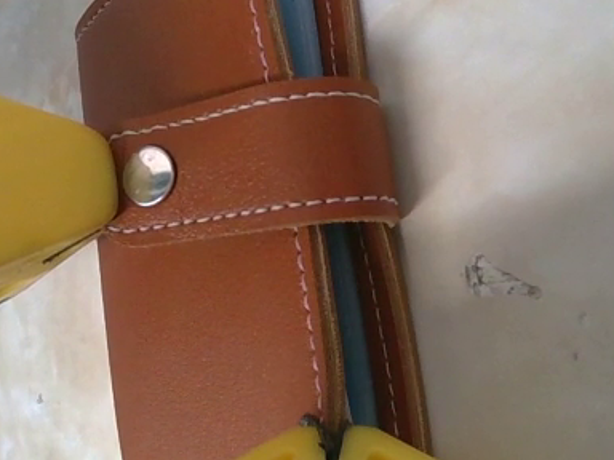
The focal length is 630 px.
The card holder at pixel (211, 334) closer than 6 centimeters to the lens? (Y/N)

N

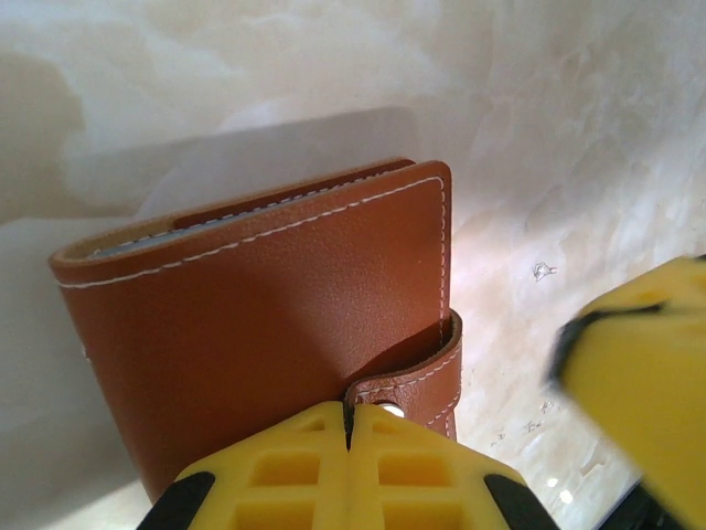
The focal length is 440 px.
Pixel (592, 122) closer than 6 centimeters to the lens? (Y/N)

N

